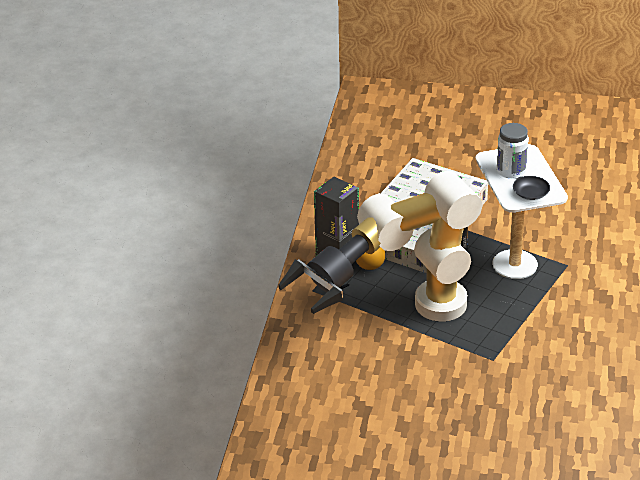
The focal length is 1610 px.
(1) Checking: how far is the bowl located at (531, 187) from my camera right now in centimeters?
Solution: 342 centimetres.
(2) Is the jar located at (512, 150) in excess of 260 centimetres from the lens?
Solution: Yes.
(3) distance from camera to the box located at (335, 213) in centimeters?
Solution: 351 centimetres.
(4) Is it the point at (35, 274) or the point at (211, 479) that's farther from the camera?
Solution: The point at (35, 274).
(5) I'd like the distance from the camera to the point at (422, 285). [centimeters]
Solution: 351 centimetres.
(6) Which one is deeper in the image, the point at (248, 106) or the point at (424, 205)?
Solution: The point at (248, 106).
